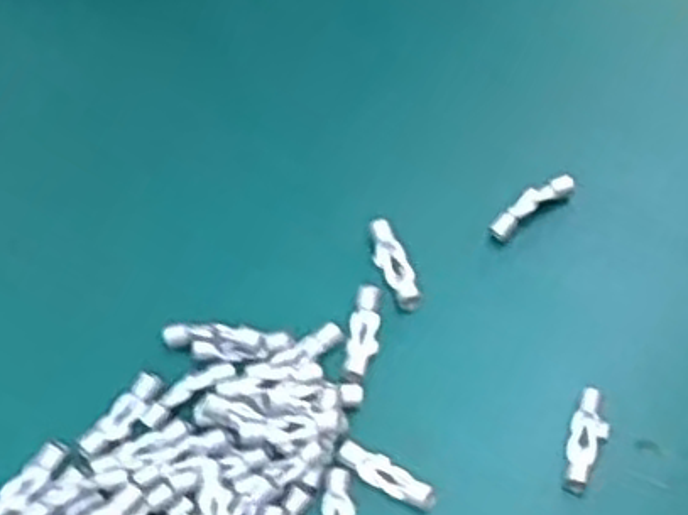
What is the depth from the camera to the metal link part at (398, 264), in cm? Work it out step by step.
Opposite edges: (370, 222), (416, 304)
Physical size across the view ≈ 3.5 cm
Apparent size = √((416 − 370)² + (304 − 222)²) = 94 px
Focal length ≈ 1060 px
Depth = focal length × physical size / apparent size = 1060 × 3.5 / 94 = 39.5 cm
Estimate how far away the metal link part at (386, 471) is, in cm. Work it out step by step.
Opposite edges: (338, 448), (434, 503)
Physical size across the view ≈ 3.7 cm
Apparent size = √((434 − 338)² + (503 − 448)²) = 111 px
Depth = focal length × physical size / apparent size = 1060 × 3.7 / 111 = 35.3 cm
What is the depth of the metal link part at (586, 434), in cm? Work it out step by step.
Opposite edges: (601, 393), (562, 484)
Physical size across the view ≈ 3.4 cm
Apparent size = √((601 − 562)² + (484 − 393)²) = 99 px
Depth = focal length × physical size / apparent size = 1060 × 3.4 / 99 = 36.4 cm
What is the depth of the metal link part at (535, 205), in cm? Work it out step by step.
Opposite edges: (489, 234), (572, 176)
Physical size across the view ≈ 3.8 cm
Apparent size = √((572 − 489)² + (234 − 176)²) = 101 px
Depth = focal length × physical size / apparent size = 1060 × 3.8 / 101 = 39.9 cm
